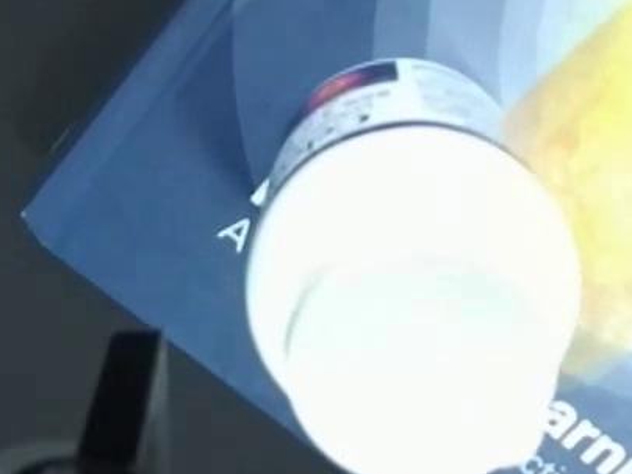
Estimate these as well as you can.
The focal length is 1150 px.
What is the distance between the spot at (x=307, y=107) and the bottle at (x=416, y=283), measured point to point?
8.1 cm
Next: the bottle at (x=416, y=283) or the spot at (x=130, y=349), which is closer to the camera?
The spot at (x=130, y=349)
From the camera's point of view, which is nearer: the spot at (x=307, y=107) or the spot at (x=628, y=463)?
The spot at (x=307, y=107)
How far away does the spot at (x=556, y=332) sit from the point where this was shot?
18.1 cm
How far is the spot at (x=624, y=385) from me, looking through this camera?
27.8 cm
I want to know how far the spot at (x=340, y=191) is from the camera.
18.6 cm
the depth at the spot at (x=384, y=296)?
17.7 cm
